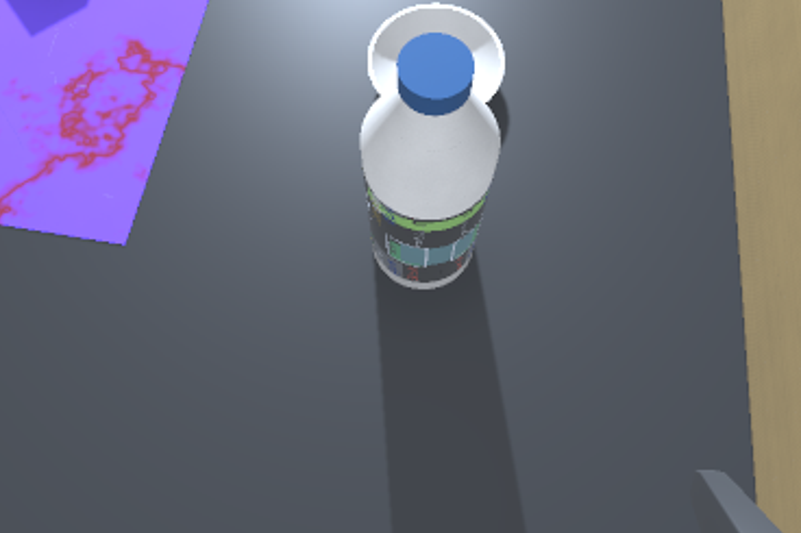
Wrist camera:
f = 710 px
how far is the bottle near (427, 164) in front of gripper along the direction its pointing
20.7 cm
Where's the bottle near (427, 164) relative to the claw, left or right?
right
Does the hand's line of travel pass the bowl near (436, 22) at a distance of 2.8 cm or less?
nope
